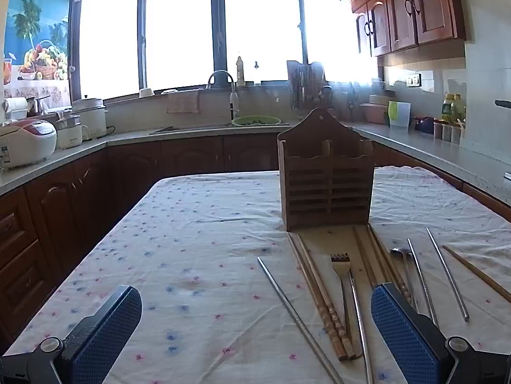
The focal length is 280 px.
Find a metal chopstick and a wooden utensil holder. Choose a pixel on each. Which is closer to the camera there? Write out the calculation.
Metal chopstick: at (311, 340), depth ≈ 22.1 cm
Wooden utensil holder: at (326, 163), depth ≈ 39.8 cm
Depths: 22.1 < 39.8
Answer: metal chopstick
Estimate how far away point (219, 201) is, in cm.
56.1
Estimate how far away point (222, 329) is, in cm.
24.2
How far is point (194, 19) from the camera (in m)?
1.843
